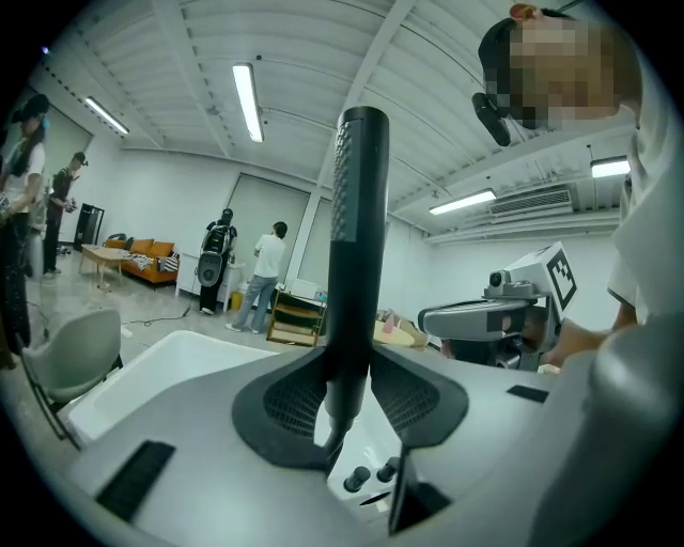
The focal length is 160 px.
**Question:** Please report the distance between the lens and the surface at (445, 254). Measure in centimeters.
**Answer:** 373.6 cm

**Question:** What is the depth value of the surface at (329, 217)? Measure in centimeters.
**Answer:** 334.9 cm

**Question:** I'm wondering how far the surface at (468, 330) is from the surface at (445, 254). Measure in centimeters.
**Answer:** 440.5 cm

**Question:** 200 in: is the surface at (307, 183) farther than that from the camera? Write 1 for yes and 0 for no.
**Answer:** 0

